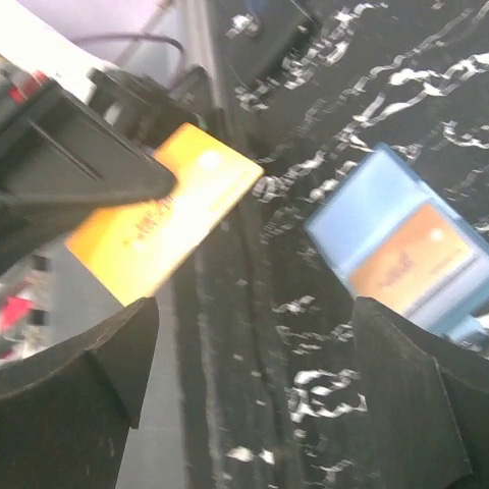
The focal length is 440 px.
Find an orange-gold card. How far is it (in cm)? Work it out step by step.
Location: (131, 243)
Endpoints: (98, 278), (228, 148)
Apparent size = √((228 − 98)² + (278 − 148)²) = 184 px
Physical size ≈ 8.4 cm
Depth = focal length × physical size ÷ apparent size = 440 × 8.4 ÷ 184 = 20.1 cm
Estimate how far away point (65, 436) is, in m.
0.08
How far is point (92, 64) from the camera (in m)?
0.46
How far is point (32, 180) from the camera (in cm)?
21.4
